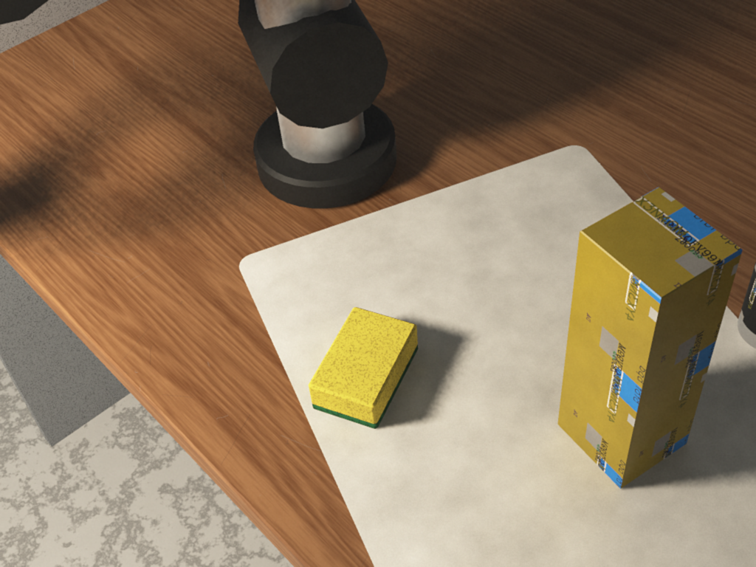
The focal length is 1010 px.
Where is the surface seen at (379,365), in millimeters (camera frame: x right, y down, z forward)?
(1, 64, 784)

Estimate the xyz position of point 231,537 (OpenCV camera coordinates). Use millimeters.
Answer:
(-212, 368, 1458)

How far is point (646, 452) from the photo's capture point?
718 mm

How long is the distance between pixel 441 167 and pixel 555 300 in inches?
7.85

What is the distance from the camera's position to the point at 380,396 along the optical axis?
0.768 m

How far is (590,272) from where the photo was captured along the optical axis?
63.0 cm

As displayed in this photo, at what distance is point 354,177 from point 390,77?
200mm

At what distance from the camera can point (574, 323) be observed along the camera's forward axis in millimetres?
678

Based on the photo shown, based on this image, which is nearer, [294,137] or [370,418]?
[370,418]

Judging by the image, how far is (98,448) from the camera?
5.175 feet

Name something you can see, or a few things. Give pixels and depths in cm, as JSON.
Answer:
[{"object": "box", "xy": [642, 331], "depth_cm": 61.0}]

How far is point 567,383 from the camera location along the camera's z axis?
728mm

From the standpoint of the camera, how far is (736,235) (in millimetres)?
896

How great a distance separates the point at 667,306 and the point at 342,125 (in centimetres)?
42.0

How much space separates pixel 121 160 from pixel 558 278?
0.459m

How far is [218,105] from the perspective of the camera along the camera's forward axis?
3.522 ft

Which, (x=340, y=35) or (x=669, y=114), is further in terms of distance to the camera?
(x=669, y=114)

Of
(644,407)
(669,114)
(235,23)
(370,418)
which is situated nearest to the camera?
(644,407)
